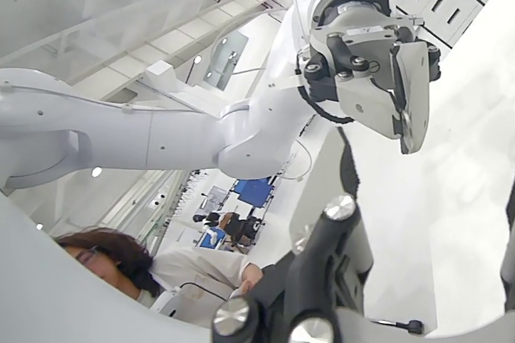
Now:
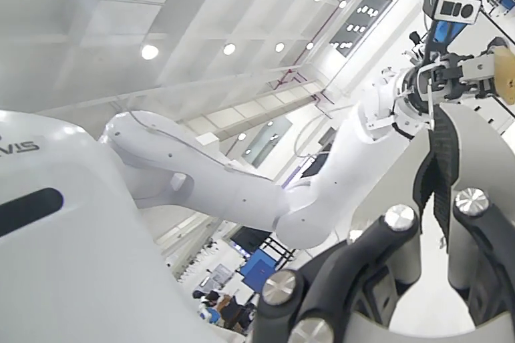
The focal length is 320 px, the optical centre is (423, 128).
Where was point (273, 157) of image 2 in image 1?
[237, 76]
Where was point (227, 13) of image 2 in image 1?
out of view
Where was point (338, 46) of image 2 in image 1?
out of view
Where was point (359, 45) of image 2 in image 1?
out of view
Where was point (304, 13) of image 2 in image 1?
out of view
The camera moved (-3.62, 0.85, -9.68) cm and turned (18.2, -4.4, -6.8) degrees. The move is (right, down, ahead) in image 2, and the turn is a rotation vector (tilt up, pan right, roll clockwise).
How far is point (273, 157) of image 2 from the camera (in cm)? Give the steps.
Same point in image 1: (237, 76)
Lens distortion: too large to triangulate
Depth ≈ 566.9 cm
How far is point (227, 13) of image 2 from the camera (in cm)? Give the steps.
Same point in image 1: out of view, so can't triangulate
Depth ≈ 413.5 cm
